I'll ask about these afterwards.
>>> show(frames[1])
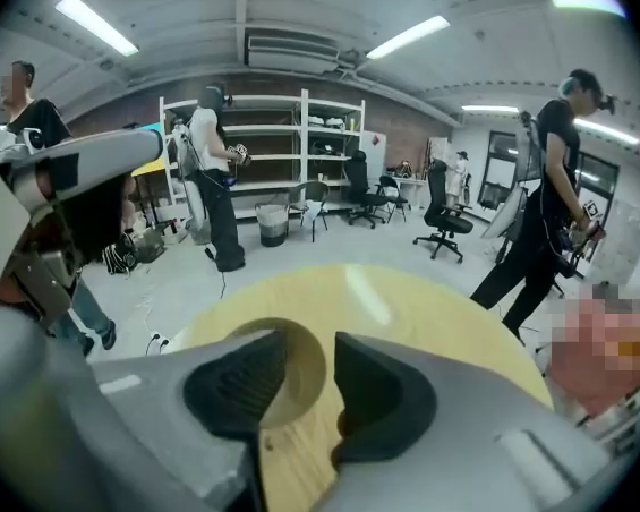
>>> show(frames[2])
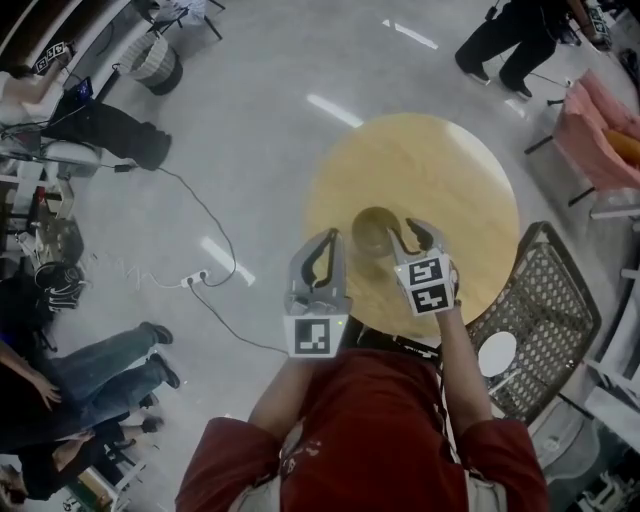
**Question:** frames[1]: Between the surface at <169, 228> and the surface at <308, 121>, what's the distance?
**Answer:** They're about 2.60 metres apart.

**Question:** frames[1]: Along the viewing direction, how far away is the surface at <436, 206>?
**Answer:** I'd say 1.79 metres.

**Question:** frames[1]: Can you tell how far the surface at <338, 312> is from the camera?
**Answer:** The depth is 0.29 metres.

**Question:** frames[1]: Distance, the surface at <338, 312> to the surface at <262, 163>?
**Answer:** roughly 3.02 metres

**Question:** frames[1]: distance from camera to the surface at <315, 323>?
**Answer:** It's about 0.26 metres away.

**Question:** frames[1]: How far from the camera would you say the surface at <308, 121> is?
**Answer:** Roughly 2.11 metres.

